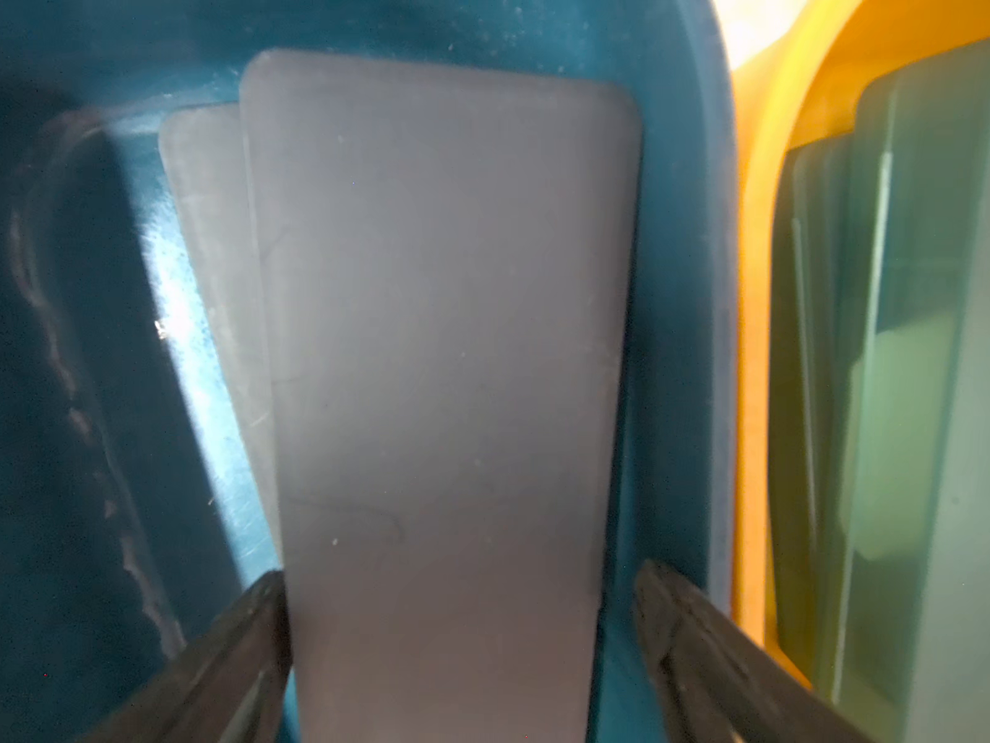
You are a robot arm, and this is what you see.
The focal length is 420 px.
1. How far does the blue tub located at <68, 532> sit to either side of the jaws? [centimeters] No need to be exact.
11 cm to the left.
2. My fingers vs the yellow tub located at <815, 55>: how far apart, left to right? [centimeters] No need to be exact.
6 cm to the right.
3. Does the robot need to move its hand up or down, as its camera sees things, to point at the yellow tub located at <815, 55>?
Up.
